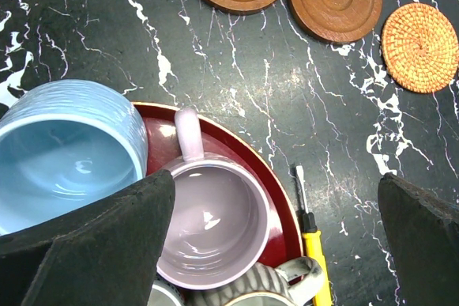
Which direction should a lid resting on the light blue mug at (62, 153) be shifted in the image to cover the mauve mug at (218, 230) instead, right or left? right
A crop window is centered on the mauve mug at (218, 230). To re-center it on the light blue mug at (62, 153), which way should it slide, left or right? left
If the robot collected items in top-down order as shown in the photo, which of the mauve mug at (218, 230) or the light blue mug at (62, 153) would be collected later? the mauve mug
